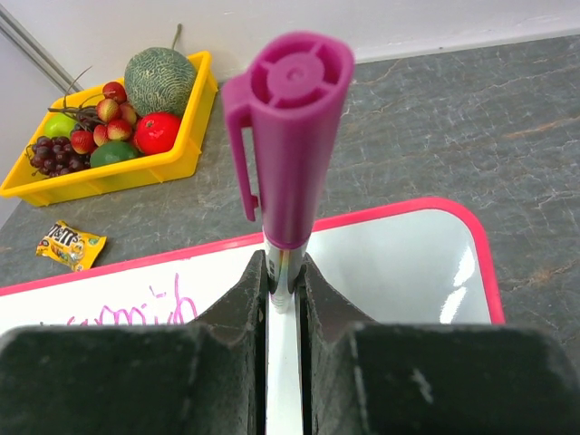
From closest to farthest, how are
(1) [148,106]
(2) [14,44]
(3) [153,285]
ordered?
(3) [153,285] → (1) [148,106] → (2) [14,44]

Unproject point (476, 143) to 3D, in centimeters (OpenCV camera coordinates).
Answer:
(21.4, -8.5, 40.1)

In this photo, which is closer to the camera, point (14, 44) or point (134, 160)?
point (134, 160)

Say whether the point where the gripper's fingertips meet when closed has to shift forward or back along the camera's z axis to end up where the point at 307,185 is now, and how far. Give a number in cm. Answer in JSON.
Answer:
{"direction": "back", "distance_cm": 8.2}

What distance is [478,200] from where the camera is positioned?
36.4cm

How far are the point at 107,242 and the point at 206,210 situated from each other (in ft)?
0.550

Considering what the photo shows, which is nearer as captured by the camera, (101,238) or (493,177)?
(493,177)

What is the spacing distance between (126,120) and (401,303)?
56.1cm

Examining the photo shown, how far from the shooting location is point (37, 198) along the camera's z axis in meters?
0.607

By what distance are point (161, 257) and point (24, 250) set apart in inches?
20.53

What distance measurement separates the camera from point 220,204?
19.20 inches

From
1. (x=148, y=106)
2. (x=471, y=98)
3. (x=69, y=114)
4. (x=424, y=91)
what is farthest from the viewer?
(x=69, y=114)

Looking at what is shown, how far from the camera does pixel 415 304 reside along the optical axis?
17.9 cm

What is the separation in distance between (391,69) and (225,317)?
524 mm

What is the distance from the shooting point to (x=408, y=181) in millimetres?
405

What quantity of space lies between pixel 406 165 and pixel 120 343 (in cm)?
42.1

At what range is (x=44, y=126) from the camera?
0.680m

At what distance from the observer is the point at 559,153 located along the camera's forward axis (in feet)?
1.184

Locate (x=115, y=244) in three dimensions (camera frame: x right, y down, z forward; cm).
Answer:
(-25.4, 3.9, 51.8)

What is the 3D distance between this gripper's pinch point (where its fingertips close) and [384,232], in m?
0.062

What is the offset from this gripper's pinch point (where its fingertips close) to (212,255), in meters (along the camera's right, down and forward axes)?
(-0.043, 0.004, 0.062)

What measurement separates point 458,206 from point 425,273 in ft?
0.120

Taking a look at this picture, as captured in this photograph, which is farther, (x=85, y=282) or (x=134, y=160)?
(x=134, y=160)

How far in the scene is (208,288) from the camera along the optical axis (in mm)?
213

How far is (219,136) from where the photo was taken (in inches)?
22.48

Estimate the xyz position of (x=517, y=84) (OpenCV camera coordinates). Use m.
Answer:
(0.279, -0.162, 0.427)

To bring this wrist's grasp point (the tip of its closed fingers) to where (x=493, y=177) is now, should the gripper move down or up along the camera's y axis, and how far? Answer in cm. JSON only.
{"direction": "up", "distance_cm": 6.1}
